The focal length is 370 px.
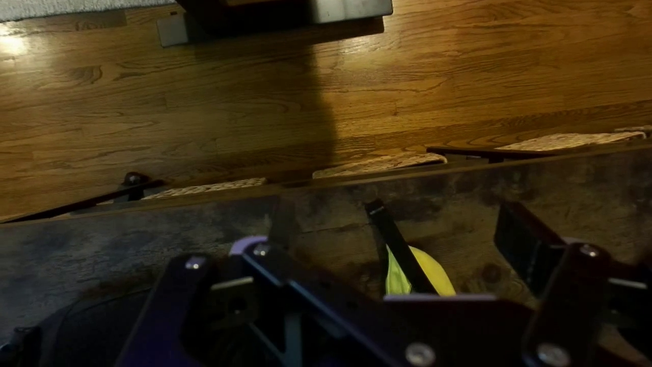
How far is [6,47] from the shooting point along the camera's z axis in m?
1.127

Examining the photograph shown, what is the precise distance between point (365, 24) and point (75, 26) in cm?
88.0

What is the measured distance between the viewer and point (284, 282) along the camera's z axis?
0.097 meters

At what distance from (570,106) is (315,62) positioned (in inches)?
34.02

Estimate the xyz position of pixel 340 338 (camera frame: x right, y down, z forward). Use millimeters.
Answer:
(3, 33, 81)

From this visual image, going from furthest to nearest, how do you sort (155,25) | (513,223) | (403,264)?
(155,25)
(403,264)
(513,223)

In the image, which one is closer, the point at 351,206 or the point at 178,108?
the point at 351,206

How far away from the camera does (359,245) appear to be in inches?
17.62

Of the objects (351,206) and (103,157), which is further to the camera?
(103,157)

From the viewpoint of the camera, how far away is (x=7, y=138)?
3.810 feet

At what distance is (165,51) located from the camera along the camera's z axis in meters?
1.146

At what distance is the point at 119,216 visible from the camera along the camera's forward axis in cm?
42.8

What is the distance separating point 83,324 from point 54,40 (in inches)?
43.69

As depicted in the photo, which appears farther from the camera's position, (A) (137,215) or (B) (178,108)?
(B) (178,108)

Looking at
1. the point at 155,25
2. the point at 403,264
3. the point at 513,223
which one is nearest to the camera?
the point at 513,223

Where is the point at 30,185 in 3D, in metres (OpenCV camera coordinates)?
(-0.941, 0.002, 1.183)

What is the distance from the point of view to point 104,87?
3.780 ft

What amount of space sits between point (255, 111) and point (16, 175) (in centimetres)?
77.8

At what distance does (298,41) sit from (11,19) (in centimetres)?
83.6

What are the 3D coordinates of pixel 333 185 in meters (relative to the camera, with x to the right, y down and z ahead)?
(0.007, 0.001, 0.441)

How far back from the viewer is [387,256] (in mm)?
451

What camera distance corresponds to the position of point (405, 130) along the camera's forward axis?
48.26 inches

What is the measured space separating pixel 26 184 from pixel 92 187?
7.97 inches
